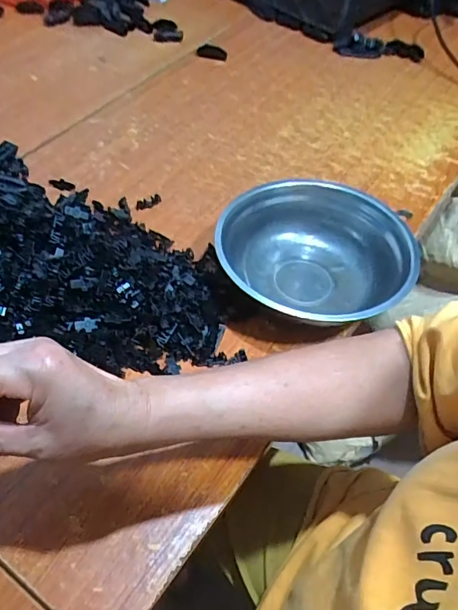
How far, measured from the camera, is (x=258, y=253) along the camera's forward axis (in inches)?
22.61

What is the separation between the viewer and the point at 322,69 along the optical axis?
93.3 centimetres

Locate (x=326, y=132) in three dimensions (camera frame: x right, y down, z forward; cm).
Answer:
(14.2, -25.2, 78.1)

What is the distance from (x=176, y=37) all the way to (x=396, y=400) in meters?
0.860

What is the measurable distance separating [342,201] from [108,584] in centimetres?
47.5

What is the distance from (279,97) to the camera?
0.839 meters

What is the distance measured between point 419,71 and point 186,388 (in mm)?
861

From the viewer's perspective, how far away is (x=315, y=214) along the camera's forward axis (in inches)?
23.05

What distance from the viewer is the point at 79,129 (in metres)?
0.725

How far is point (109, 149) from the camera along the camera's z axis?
70.4cm

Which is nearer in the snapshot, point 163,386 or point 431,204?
point 163,386

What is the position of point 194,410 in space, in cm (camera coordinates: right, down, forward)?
(-2.3, 7.0, 29.6)

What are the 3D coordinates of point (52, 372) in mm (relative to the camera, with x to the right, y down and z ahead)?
(-100, 39, 251)

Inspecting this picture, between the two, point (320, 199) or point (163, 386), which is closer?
point (163, 386)

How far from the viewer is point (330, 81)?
2.939ft

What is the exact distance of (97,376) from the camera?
0.279m

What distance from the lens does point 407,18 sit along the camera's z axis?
1.130 meters

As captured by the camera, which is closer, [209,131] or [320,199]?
[320,199]

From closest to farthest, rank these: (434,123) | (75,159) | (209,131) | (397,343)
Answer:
1. (397,343)
2. (75,159)
3. (209,131)
4. (434,123)

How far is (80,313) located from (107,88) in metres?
0.532

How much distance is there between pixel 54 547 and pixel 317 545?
0.746ft

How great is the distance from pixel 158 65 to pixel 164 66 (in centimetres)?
1.2

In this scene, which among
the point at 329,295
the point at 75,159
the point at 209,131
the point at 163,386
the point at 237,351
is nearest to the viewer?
the point at 163,386
